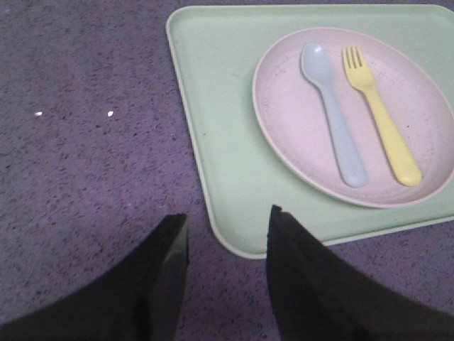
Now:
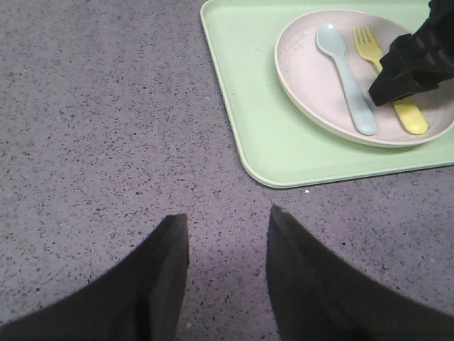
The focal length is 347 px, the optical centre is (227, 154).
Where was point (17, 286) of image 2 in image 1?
out of view
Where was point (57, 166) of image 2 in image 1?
out of view
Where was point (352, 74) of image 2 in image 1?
[340, 109]
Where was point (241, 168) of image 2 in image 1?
[210, 231]
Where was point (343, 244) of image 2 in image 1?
hidden
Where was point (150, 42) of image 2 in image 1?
[105, 63]
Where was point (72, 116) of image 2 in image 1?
[4, 169]
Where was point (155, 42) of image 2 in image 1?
[112, 64]
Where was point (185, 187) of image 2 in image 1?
hidden
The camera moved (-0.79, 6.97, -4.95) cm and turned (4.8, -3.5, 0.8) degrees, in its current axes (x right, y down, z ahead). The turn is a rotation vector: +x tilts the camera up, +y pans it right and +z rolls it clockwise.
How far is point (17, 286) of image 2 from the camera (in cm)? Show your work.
Same point in image 1: out of view, so can't triangulate
Depth ≈ 23.6 cm
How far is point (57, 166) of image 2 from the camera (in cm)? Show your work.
Same point in image 1: out of view, so can't triangulate
Depth ≈ 28.9 cm
